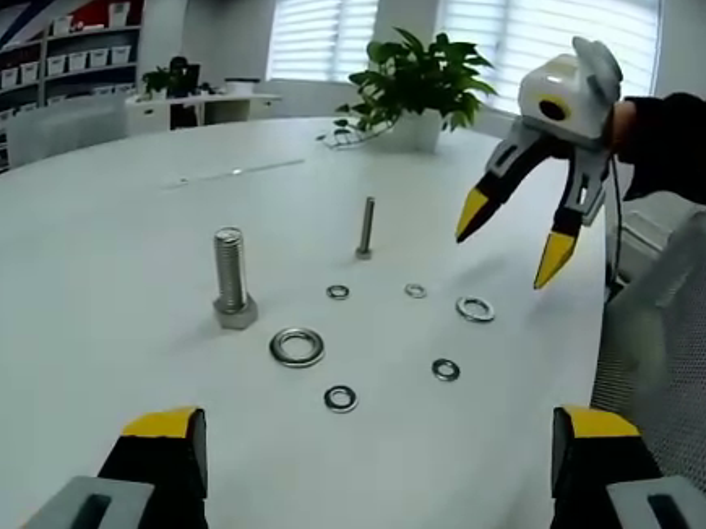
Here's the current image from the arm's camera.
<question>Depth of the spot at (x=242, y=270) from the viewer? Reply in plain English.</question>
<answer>That's 21.9 cm.</answer>
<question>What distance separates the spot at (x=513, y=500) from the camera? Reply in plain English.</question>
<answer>It's 13.1 cm away.</answer>
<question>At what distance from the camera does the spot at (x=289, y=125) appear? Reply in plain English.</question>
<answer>112.1 cm from the camera.</answer>
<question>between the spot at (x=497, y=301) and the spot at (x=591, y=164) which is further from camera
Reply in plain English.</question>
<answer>The spot at (x=497, y=301) is further away.</answer>
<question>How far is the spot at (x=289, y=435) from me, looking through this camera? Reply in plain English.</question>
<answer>That's 16.2 cm.</answer>
